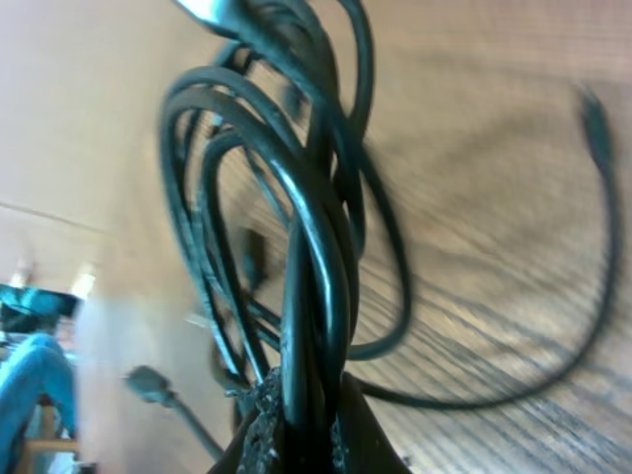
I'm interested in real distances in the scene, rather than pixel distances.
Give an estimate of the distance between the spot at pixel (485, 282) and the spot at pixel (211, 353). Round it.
roughly 27 cm
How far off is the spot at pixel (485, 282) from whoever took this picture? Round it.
The camera is 20 cm from the spot at pixel (485, 282).
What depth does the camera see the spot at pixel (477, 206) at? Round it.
Looks like 21 cm.
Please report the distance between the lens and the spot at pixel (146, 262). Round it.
That's 60 cm.
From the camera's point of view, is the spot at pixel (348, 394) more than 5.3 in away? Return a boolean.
False
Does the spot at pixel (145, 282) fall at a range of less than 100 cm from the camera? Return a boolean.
True
